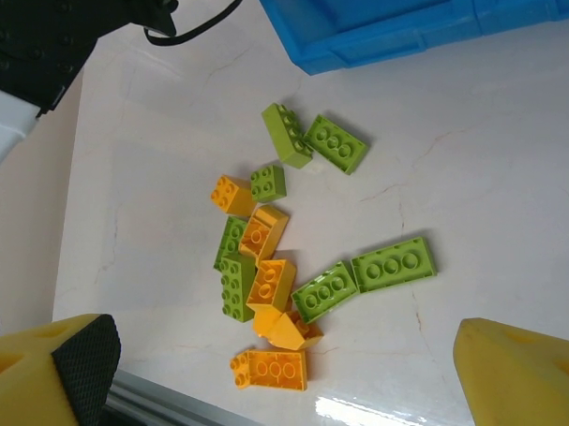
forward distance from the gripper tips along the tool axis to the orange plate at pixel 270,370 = 0.166 m
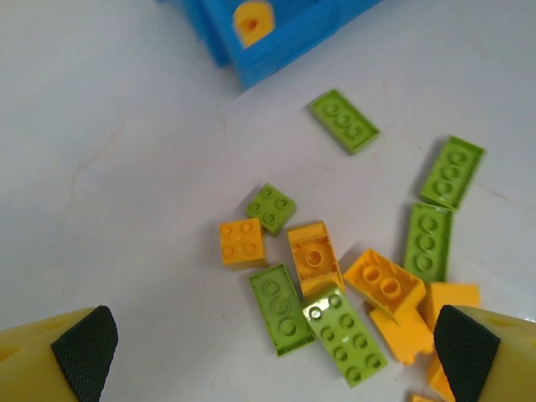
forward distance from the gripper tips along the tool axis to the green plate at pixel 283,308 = 0.124 m
